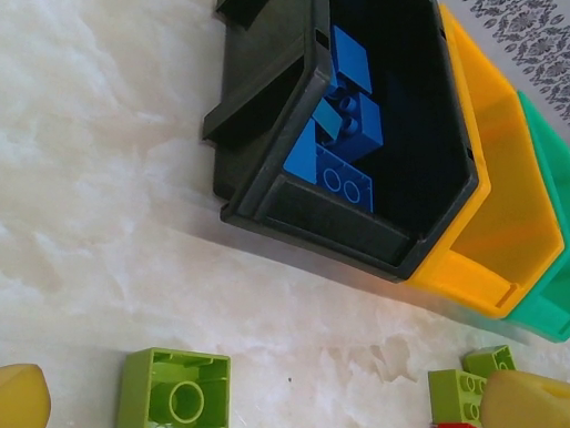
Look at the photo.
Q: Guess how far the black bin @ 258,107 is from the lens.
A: Close to 0.185m.
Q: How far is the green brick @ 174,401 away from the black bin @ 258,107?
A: The distance is about 0.119m.
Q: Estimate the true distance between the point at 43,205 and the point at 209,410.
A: Somewhere around 0.093m.
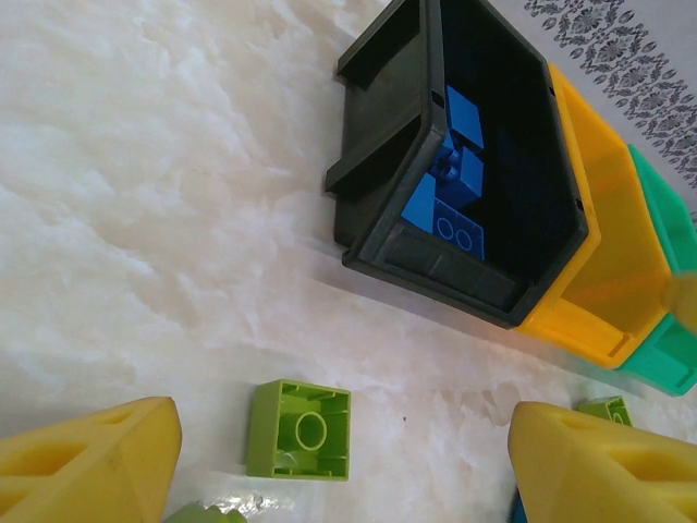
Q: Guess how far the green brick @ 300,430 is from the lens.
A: Close to 0.158m.
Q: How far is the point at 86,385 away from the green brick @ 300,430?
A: The distance is about 0.073m.
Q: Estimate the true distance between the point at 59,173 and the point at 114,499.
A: Somewhere around 0.125m.
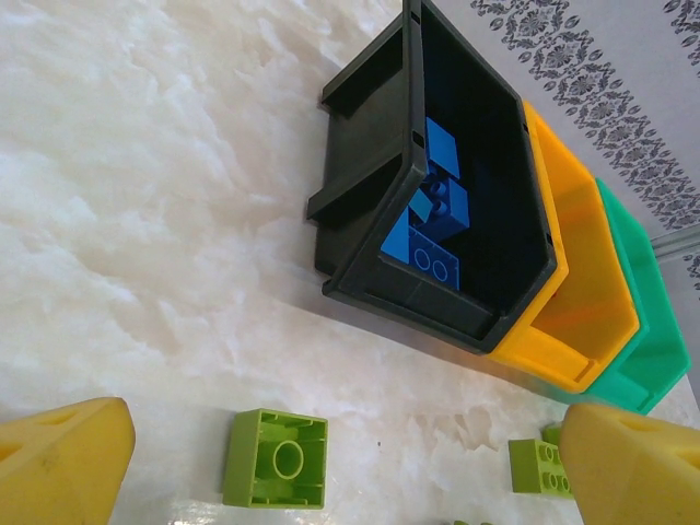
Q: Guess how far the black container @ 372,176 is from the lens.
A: Close to 0.193m.
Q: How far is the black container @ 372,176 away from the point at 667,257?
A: The distance is about 0.870m.
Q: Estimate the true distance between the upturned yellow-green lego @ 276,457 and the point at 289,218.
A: Somewhere around 0.117m.
